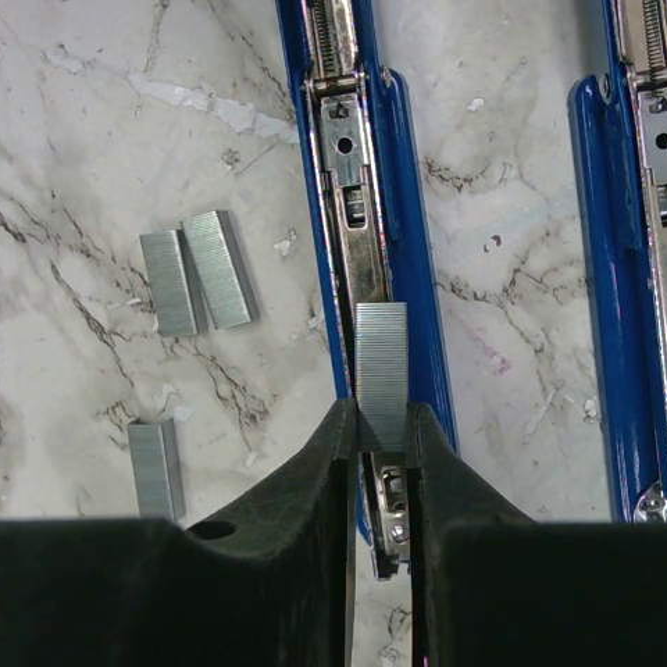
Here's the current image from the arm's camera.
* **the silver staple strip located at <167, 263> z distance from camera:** 0.184 m
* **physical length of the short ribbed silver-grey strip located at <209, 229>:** 0.035 m
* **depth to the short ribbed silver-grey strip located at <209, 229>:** 0.181 m
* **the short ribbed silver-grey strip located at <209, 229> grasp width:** 0.014 m
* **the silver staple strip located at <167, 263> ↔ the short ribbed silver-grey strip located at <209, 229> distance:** 0.017 m
